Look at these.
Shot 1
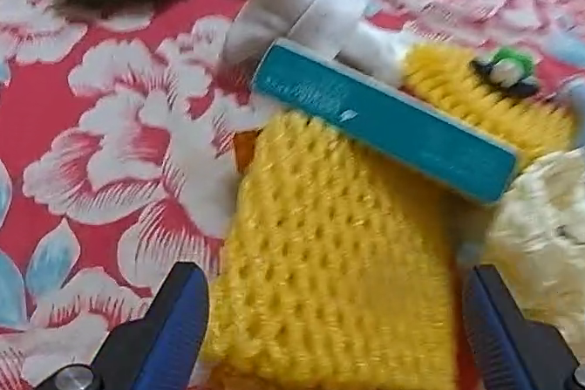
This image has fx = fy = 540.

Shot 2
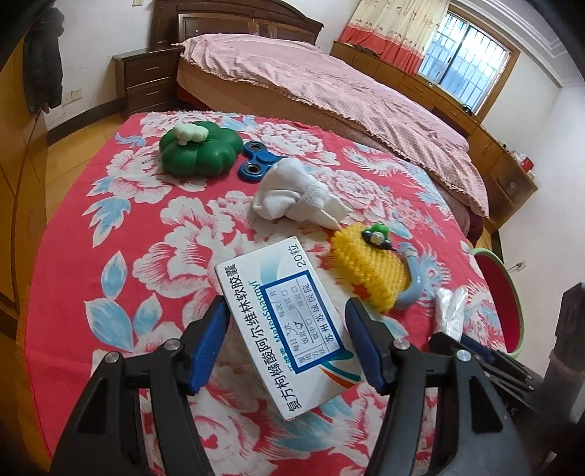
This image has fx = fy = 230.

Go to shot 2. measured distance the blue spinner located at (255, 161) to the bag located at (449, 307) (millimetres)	251
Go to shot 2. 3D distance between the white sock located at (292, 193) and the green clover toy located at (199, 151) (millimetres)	104
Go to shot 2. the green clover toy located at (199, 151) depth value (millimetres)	194
